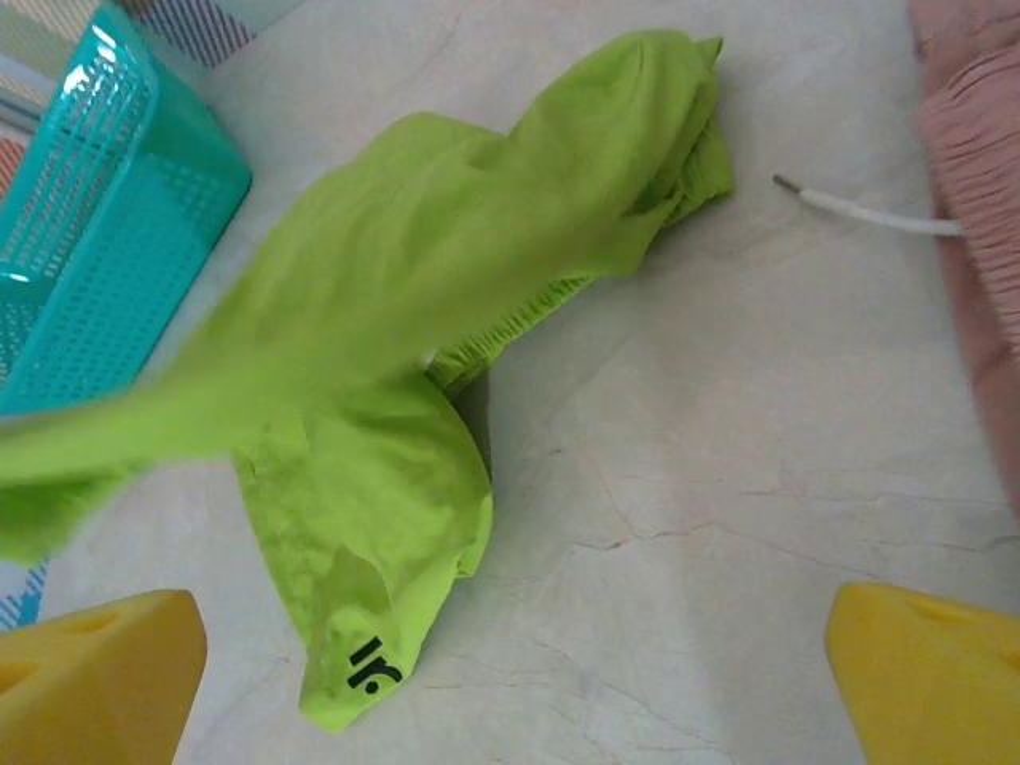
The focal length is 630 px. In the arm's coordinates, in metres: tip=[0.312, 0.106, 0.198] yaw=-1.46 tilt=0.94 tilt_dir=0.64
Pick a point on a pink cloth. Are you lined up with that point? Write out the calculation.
Pink cloth: pixel (968, 39)
Where the gripper would land, going straight down: (787, 596)
Error right in the image ≈ 0.090 m
Error up in the image ≈ 0.173 m
Image right, in the arm's axes = (cos(yaw), sin(yaw)) = (cos(-1.46), sin(-1.46)) = (0.111, -0.994)
Image up, in the arm's axes = (-sin(yaw), cos(yaw)) = (0.994, 0.111)
Move = error right × image right + error up × image up = 0.090 × (0.111, -0.994) + 0.173 × (0.994, 0.111) = (0.182, -0.070) m
New position = tip + move = (0.312, 0.106) + (0.182, -0.070) = (0.494, 0.036) m
Length of the move = √(0.182² + (-0.070)²) = 0.195 m
Lined up (within 0.02 m)? 0.195 ≥ 0.02, so no
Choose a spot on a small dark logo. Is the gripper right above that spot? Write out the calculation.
Small dark logo: pixel (376, 668)
Where the gripper would land, going straight down: (787, 596)
Error right in the image ≈ -0.208 m
Error up in the image ≈ -0.037 m
Image right, in the arm's axes = (cos(yaw), sin(yaw)) = (cos(-1.46), sin(-1.46)) = (0.111, -0.994)
Image up, in the arm's axes = (-sin(yaw), cos(yaw)) = (0.994, 0.111)
Move = error right × image right + error up × image up = -0.208 × (0.111, -0.994) + (-0.037) × (0.994, 0.111) = (-0.060, 0.203) m
New position = tip + move = (0.312, 0.106) + (-0.060, 0.203) = (0.252, 0.309) m
Length of the move = √((-0.060)² + 0.203²) = 0.212 m
Lined up (within 0.02 m)? 0.212 ≥ 0.02, so no
